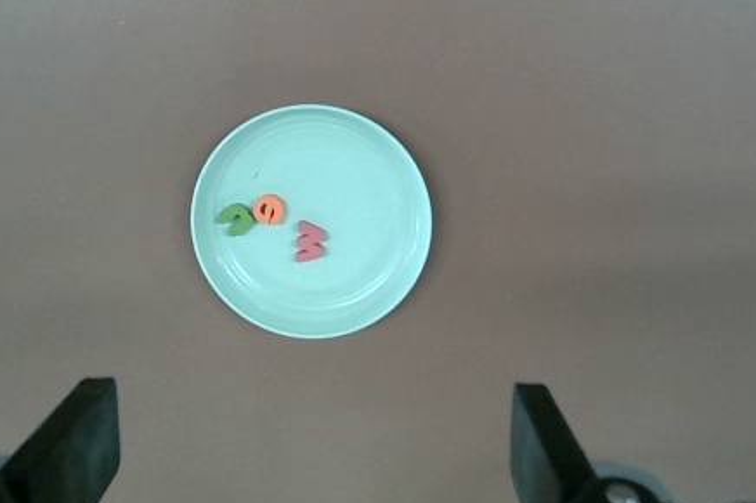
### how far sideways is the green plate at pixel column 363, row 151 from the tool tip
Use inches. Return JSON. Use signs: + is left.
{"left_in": -0.5}

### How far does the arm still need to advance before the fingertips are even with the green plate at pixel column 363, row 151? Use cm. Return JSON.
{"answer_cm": 40.0}

